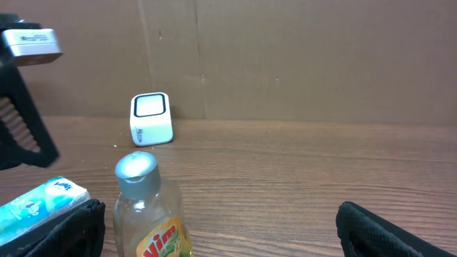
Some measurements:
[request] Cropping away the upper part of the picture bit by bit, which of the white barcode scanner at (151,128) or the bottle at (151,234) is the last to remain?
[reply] the bottle
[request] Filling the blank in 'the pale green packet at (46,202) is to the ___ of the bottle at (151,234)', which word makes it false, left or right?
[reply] right
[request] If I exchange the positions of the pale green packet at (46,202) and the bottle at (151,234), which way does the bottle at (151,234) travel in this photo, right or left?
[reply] left
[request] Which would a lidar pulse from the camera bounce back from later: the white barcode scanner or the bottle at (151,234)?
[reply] the white barcode scanner
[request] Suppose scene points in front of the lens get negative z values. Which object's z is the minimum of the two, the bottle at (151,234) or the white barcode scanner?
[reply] the white barcode scanner
